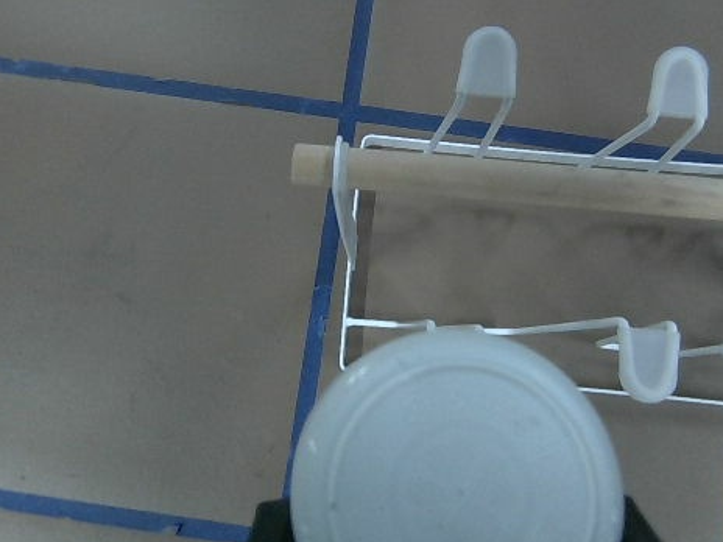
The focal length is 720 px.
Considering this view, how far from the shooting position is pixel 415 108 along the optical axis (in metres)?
0.42

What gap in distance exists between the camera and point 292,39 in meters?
0.43

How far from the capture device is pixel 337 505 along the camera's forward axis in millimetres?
134

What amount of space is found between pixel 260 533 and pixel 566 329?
28.3cm

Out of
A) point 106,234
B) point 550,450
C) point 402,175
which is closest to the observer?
point 550,450

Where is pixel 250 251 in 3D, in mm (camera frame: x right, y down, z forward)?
(-62, -11, 406)

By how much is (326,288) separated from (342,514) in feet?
0.89

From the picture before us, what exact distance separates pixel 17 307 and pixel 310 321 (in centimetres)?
16.2

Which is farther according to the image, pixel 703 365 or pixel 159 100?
pixel 159 100

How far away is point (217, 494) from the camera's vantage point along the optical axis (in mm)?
387

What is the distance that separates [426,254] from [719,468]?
0.636ft

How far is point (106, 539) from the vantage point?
0.39 m

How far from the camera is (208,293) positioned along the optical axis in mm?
404

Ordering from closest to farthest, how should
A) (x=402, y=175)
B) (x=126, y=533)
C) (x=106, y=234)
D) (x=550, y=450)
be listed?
(x=550, y=450) → (x=402, y=175) → (x=126, y=533) → (x=106, y=234)

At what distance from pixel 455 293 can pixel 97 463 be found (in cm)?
21.3

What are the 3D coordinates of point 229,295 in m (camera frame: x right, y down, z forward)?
(-0.072, 0.013, 0.403)

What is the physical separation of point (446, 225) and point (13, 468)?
0.27 m

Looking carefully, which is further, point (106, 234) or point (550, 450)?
point (106, 234)

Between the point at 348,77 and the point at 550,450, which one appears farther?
the point at 348,77

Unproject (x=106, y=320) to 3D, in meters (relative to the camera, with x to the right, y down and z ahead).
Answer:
(-0.140, 0.027, 0.404)

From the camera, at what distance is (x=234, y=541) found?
38.2 centimetres

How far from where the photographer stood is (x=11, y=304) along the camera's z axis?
407mm

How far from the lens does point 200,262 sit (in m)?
0.41
